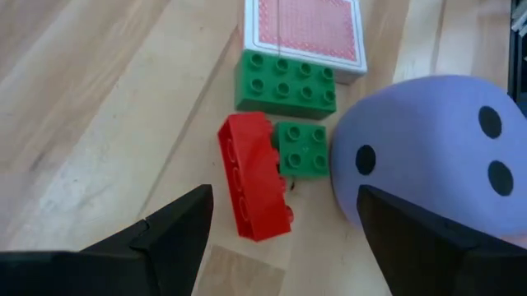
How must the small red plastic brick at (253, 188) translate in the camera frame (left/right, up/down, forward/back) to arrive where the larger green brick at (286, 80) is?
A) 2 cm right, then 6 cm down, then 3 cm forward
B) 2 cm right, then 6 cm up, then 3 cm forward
B)
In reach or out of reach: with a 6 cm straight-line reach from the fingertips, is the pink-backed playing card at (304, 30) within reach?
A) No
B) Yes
A)
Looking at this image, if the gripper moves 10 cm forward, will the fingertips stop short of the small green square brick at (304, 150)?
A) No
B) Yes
A)
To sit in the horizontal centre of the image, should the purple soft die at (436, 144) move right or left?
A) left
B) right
A)
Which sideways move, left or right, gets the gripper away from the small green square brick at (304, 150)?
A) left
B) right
A)
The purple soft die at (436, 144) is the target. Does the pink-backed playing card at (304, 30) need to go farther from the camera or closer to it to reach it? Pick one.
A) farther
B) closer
B)
